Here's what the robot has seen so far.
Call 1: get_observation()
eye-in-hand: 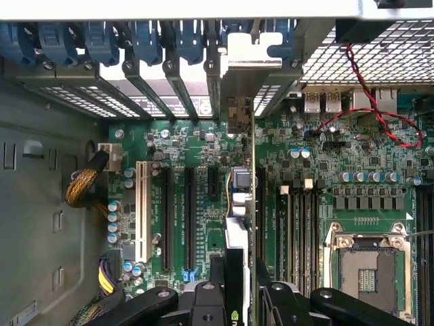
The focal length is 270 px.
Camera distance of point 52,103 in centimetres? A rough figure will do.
17

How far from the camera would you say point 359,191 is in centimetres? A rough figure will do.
23

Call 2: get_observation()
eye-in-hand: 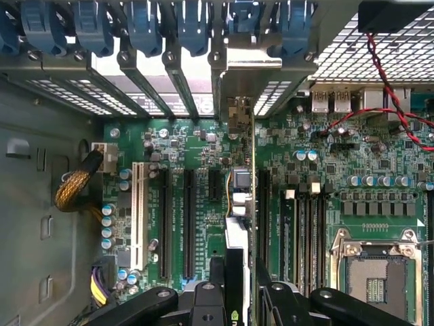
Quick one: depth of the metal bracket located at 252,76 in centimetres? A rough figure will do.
13

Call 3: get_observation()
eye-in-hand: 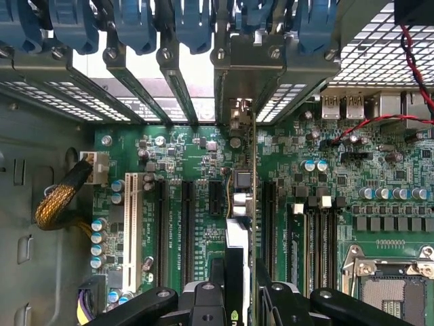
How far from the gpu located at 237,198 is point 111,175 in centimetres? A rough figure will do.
11

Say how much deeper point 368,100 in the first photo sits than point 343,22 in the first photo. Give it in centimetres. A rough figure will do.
11

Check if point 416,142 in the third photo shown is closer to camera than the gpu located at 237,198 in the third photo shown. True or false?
False.

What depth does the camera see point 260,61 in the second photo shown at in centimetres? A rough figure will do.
12

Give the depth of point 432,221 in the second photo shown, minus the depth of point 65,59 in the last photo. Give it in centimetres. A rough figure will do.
12

